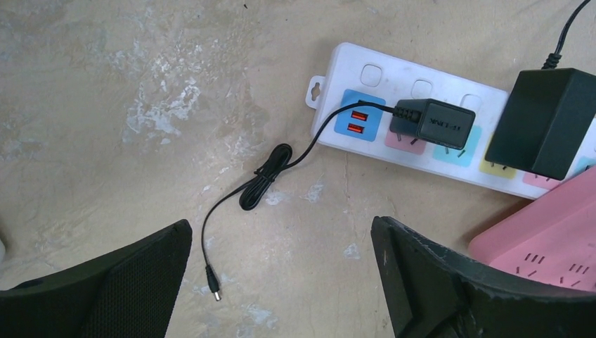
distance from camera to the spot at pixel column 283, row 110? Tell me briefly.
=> About 26.0 centimetres.
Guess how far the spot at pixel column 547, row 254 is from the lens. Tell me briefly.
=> Maybe 24.1 centimetres.
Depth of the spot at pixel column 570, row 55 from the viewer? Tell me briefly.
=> Its depth is about 26.6 centimetres.
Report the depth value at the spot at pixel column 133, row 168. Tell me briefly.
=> Depth: 26.1 centimetres.
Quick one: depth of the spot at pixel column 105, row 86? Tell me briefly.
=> Estimated at 24.7 centimetres.
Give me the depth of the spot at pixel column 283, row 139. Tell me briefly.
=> 26.5 centimetres, roughly.
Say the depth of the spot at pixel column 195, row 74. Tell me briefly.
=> It's about 24.9 centimetres away.
